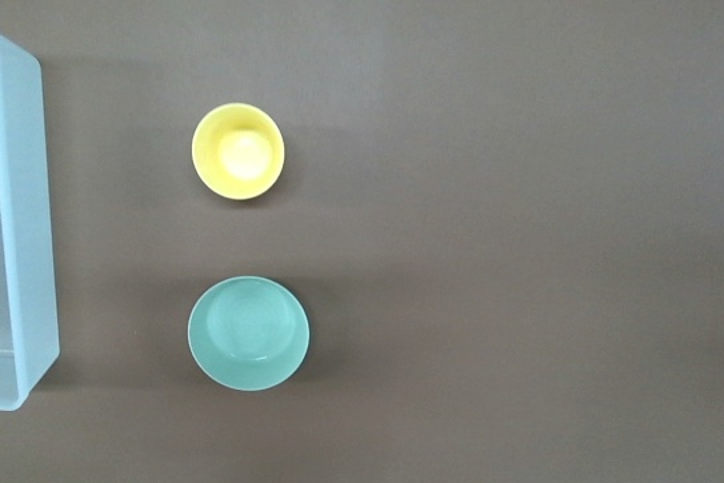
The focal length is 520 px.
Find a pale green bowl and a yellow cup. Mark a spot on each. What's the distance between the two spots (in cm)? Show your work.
Pale green bowl: pixel (250, 328), depth ≈ 55.8 cm
Yellow cup: pixel (238, 144), depth ≈ 49.5 cm
Gap in the image plane ≈ 17.9 cm
Depth gap = 55.8 - 49.5 = 6.3 cm
Total distance = √(gap in the image plane² + depth gap²) = √(17.9² + 6.3²) = 19.0 cm
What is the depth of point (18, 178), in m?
0.44
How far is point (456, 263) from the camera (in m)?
0.55
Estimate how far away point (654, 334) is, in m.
0.58
